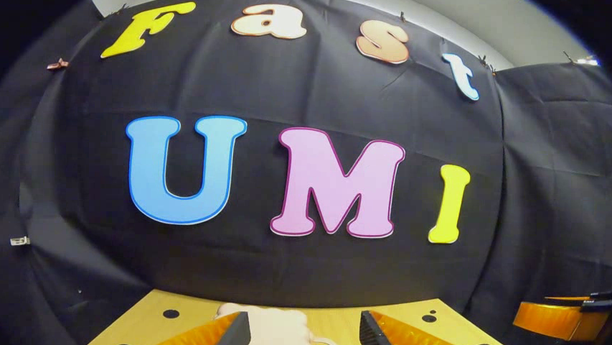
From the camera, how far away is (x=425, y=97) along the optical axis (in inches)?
25.03

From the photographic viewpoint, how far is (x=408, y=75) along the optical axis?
629mm

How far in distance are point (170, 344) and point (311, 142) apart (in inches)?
22.00

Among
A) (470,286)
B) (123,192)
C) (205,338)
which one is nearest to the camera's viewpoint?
(205,338)

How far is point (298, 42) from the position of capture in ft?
1.924

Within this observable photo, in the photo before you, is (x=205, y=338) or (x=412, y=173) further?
(x=412, y=173)

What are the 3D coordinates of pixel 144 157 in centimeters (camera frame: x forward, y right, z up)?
(51.9, -43.2, 6.8)

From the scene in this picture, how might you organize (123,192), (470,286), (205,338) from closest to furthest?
(205,338) → (123,192) → (470,286)

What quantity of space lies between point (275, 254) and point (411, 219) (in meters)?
0.428

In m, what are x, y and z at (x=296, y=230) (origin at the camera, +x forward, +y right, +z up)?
(0.591, -0.025, -0.170)

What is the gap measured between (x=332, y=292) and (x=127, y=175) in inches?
29.29

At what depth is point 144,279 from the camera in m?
0.567

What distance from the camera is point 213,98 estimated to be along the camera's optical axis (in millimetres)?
564

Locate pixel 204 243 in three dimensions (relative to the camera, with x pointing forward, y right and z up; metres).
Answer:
(0.570, -0.284, -0.210)

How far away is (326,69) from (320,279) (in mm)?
697

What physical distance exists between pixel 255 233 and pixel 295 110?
382mm

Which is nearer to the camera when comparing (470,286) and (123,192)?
(123,192)

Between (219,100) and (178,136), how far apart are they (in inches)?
5.94

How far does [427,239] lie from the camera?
2.179ft

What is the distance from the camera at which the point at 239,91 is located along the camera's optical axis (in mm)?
573

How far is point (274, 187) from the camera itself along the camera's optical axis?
0.589 m

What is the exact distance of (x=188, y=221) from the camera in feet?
1.766
